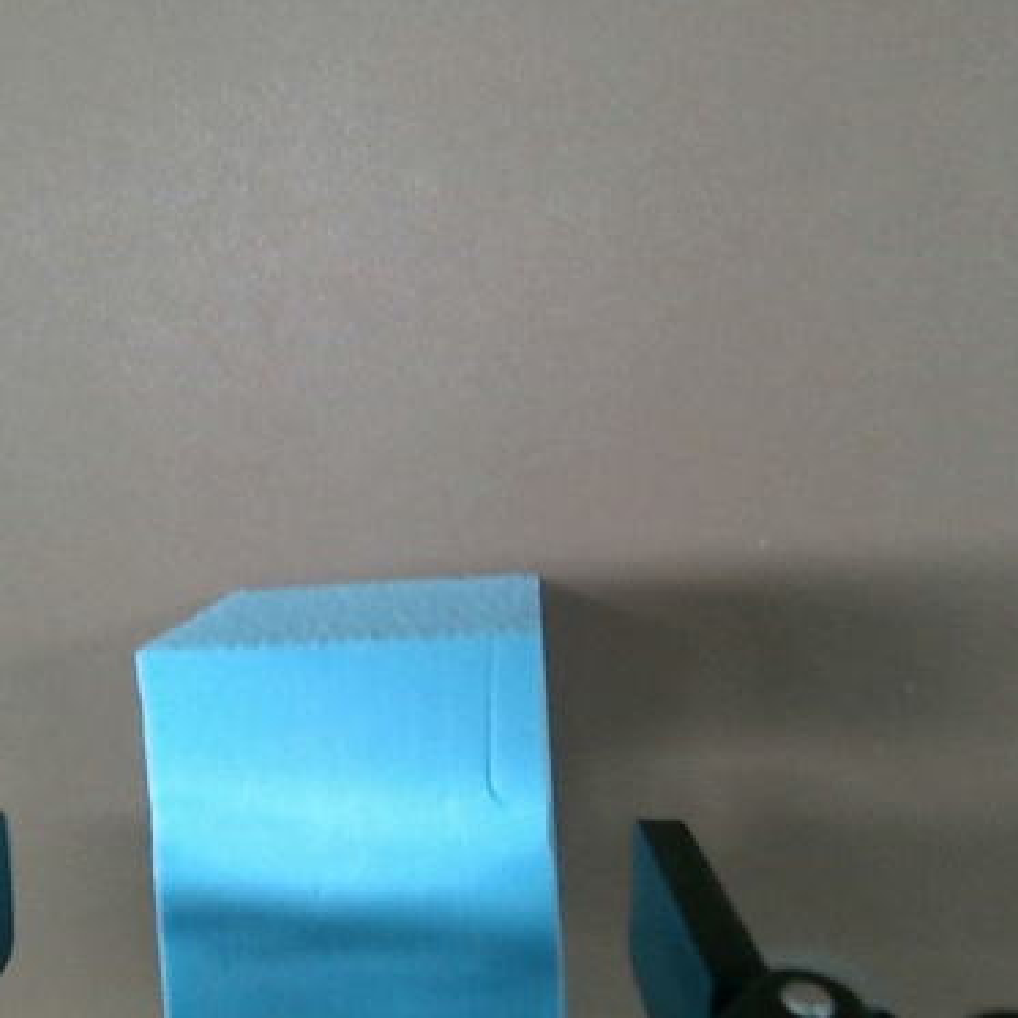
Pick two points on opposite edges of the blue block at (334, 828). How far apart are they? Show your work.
Physical size ≈ 5.5 cm
Edges: (153, 840), (548, 816)
Apparent size = √((548 - 153)² + (840 - 816)²) = 396 px
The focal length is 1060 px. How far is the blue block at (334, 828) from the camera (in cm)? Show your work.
Depth = focal length · physical size / apparent size = 1060 · 5.5 / 396 = 14.7 cm
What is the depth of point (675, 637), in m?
0.196
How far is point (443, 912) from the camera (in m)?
0.142
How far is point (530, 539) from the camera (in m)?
0.198
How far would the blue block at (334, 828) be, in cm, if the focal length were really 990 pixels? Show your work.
Depth = focal length · physical size / apparent size = 990 · 5.5 / 396 = 13.8 cm
